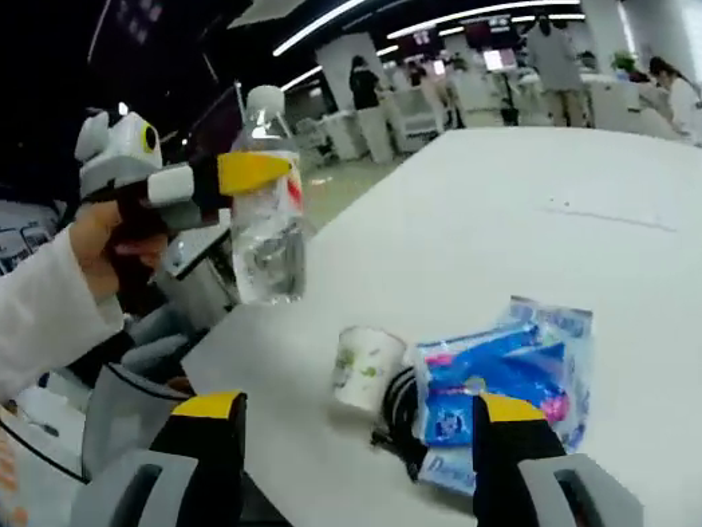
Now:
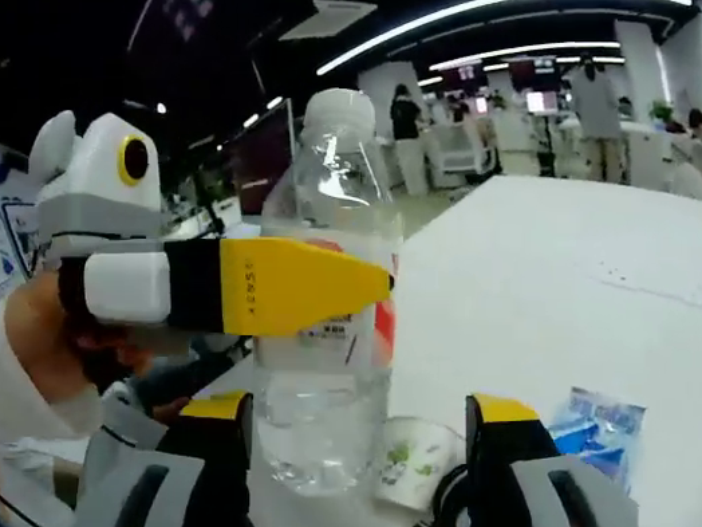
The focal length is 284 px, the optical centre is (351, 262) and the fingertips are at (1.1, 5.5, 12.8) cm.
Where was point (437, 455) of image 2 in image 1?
[379, 358]
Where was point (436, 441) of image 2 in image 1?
[376, 345]
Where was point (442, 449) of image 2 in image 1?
[384, 353]
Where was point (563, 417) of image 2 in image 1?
[503, 322]
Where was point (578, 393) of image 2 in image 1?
[518, 301]
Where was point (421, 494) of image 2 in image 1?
[368, 394]
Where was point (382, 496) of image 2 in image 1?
[334, 400]
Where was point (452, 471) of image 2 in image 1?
[398, 376]
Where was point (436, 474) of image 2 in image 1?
[381, 376]
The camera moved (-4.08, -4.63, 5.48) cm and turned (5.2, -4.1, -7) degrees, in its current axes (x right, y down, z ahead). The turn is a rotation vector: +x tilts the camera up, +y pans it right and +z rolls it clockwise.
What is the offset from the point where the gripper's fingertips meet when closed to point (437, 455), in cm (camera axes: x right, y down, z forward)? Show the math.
In image 1: (379, 358)
Lens distortion: too large to triangulate
Depth by eye ~ 19.1 cm
Right of the camera ~ 7.2 cm
Down from the camera ~ 16.3 cm
Offset = (right, down, depth) - fingertips = (7.2, 16.3, 19.1) - (1.1, 5.5, 12.8) = (6.1, 10.8, 6.3) cm
Between the fingers? no
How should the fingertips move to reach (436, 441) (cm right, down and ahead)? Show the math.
In image 1: (376, 345)
Lens distortion: too large to triangulate
Depth by eye ~ 19.9 cm
Right of the camera ~ 7.2 cm
Down from the camera ~ 15.3 cm
Offset = (right, down, depth) - fingertips = (7.2, 15.3, 19.9) - (1.1, 5.5, 12.8) = (6.1, 9.8, 7.1) cm
Between the fingers? no
